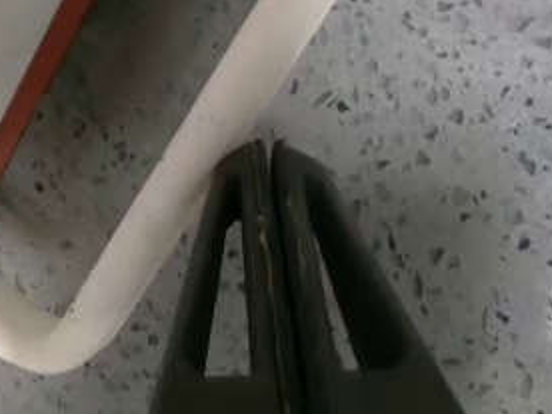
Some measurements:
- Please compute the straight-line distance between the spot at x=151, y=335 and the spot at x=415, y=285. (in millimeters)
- About 69 millimeters, straight-line.
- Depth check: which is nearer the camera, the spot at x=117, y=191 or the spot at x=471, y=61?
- The spot at x=471, y=61.
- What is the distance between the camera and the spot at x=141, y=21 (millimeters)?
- Approximately 155 millimeters.
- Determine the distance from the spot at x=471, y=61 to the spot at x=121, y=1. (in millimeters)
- The distance is about 83 millimeters.
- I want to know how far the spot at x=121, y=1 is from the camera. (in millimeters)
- I'd estimate 155 millimeters.
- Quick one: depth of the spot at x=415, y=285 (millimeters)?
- Approximately 150 millimeters.
